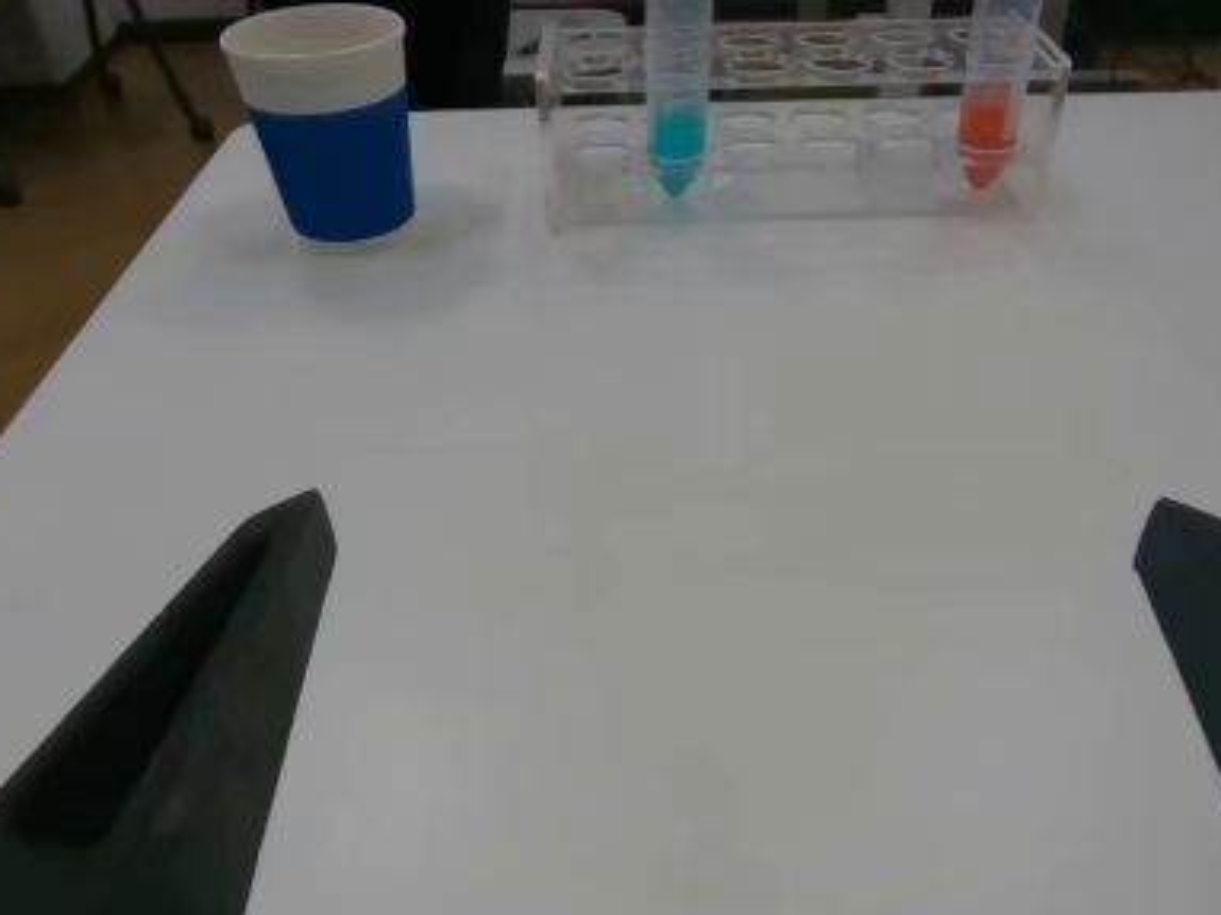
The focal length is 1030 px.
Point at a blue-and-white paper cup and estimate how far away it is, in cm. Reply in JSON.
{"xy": [314, 58], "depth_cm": 41.3}
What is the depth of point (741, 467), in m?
0.36
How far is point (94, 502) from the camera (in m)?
0.36
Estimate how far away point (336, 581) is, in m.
0.32
